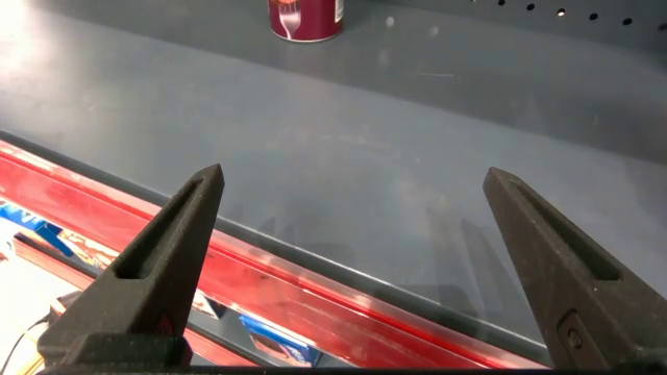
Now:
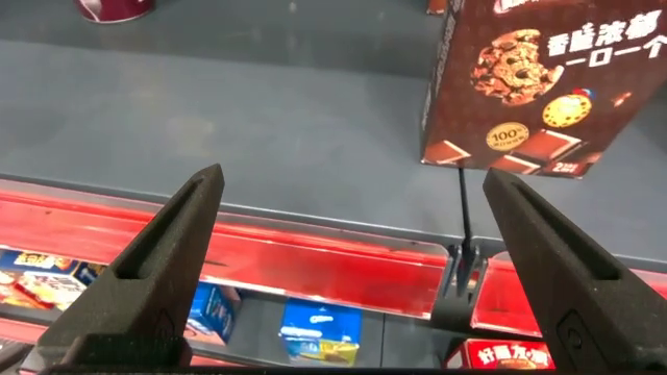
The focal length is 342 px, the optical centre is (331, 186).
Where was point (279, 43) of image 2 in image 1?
[496, 96]
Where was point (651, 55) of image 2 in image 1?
out of view
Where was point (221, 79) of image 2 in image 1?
[436, 135]
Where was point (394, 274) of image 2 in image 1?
out of view
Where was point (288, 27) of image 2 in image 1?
[501, 76]
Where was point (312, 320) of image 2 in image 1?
out of view
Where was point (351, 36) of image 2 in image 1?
[585, 101]
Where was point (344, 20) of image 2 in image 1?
[569, 75]
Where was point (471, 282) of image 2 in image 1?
out of view
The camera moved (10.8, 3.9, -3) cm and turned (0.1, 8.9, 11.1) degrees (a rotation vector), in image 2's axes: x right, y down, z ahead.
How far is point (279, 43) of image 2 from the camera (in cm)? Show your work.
Match in image 1: (496, 96)
Lens distortion: small
Without the rotation = (496, 96) rotated by (-0.1, -8.9, -11.1) degrees = (416, 78)
Disparity in x = 416 - 279 = 137 px
Pixels from centre = 416 - 331 = 85 px
Depth = (focal length · move right - pixels from centre · move ahead) / disparity = (342 · 10.8 - 85 · (-3)) / 137 = (3693.6 - (-255)) / 137 = 3948.6 / 137 = 28.8 cm
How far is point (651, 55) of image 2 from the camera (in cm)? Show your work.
Match in image 1: out of view, so can't triangulate
Depth by eye ≈ 13.5 cm
